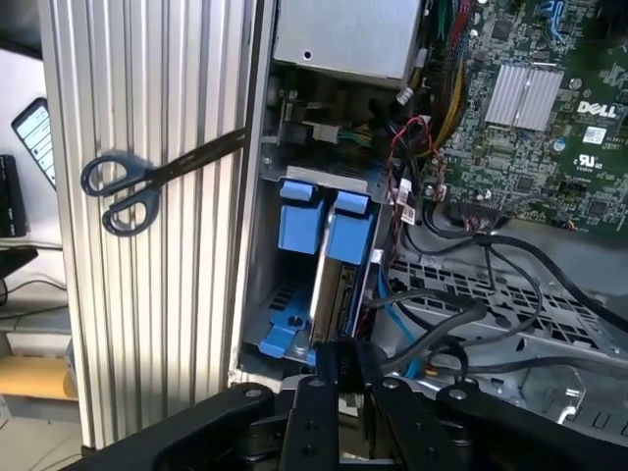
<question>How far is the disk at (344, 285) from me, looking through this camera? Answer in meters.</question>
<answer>0.232 meters.</answer>
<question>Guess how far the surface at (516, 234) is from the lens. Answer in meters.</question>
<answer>0.336 meters.</answer>
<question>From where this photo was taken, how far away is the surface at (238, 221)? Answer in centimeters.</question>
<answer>21.7 centimeters.</answer>
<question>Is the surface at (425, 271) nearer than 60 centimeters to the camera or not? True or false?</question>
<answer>True.</answer>
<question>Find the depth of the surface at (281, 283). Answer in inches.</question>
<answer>12.7 inches.</answer>
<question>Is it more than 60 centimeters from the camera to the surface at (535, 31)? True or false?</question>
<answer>False.</answer>
